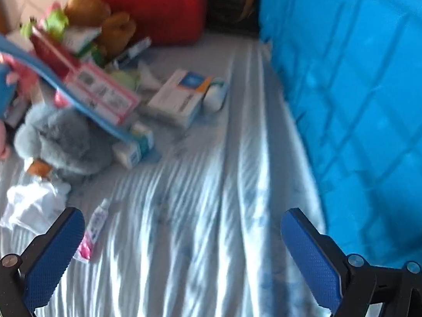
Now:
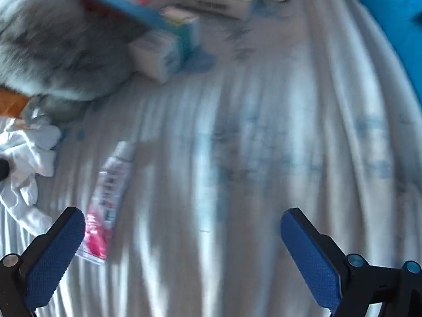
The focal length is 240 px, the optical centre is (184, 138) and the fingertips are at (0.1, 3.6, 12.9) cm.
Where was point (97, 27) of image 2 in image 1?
[96, 136]
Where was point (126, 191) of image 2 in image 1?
[104, 225]
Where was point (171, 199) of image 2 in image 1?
[128, 231]
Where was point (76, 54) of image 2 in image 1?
[84, 151]
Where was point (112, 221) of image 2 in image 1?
[96, 240]
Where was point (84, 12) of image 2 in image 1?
[88, 127]
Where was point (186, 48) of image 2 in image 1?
[144, 149]
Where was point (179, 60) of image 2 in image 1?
[139, 157]
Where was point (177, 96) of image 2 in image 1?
[137, 177]
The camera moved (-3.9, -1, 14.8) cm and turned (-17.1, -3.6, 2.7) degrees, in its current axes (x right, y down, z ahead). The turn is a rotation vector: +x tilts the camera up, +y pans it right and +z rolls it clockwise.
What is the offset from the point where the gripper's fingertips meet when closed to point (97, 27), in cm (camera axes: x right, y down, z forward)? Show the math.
Match in image 1: (96, 136)
Lens distortion: too large to triangulate
Depth: about 15.2 cm
Right of the camera: about -6.2 cm
Down from the camera: about -8.0 cm
Offset = (right, down, depth) - fingertips = (-6.2, -8.0, 15.2) - (0.1, 3.6, 12.9) = (-6.3, -11.6, 2.3) cm
Would the fingertips close on that exact spot? no
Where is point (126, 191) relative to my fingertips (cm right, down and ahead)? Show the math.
Match in image 1: (104, 225)
Lens distortion: too large to triangulate
Depth: about 16.2 cm
Right of the camera = (x - centre x) * depth / focal length = (126 - 184) * 16.2 / 240 = -3.9 cm
Down from the camera = (y - centre y) * depth / focal length = (191 - 138) * 16.2 / 240 = 3.6 cm
Offset = (right, down, depth) - fingertips = (-3.9, 3.6, 16.2) - (0.1, 3.6, 12.9) = (-4.0, 0.0, 3.3) cm
Would the fingertips close on that exact spot? no
